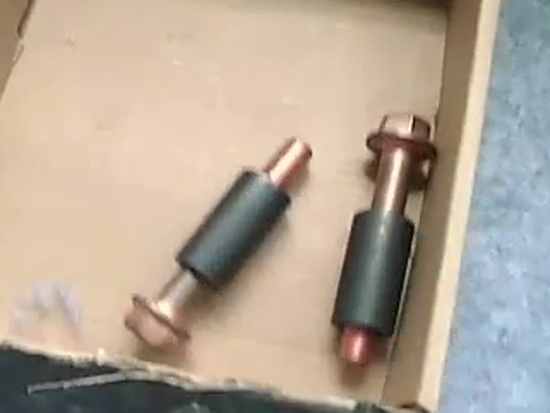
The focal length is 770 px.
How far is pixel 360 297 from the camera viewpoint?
20.8 centimetres

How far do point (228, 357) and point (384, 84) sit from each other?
3.87 inches

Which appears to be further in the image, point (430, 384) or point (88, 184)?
point (88, 184)

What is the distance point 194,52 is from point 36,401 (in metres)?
0.119

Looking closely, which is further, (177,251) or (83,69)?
(83,69)

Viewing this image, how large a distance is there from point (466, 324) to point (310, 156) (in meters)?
0.068

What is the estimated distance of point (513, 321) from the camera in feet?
0.727

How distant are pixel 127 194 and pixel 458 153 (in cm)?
10.2

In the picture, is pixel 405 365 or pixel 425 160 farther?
pixel 425 160

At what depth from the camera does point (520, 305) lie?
0.223 m

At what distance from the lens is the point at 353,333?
209 mm

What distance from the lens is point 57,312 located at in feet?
0.735

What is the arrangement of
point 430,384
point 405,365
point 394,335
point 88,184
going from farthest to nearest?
1. point 88,184
2. point 394,335
3. point 405,365
4. point 430,384

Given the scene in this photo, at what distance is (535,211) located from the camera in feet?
0.764

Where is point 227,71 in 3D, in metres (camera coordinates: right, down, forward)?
(-0.015, -0.043, 0.250)

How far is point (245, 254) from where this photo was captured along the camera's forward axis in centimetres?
21.6

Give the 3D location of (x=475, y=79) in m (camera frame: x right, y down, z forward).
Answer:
(0.049, -0.031, 0.192)

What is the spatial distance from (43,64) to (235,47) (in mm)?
61

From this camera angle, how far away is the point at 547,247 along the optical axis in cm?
22.9

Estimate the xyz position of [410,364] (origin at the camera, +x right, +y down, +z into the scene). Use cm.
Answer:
(3.3, 3.8, 18.5)

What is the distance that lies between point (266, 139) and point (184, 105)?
2.9cm

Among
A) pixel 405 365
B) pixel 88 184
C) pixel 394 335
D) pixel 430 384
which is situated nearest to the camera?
pixel 430 384

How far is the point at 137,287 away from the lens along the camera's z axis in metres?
0.227
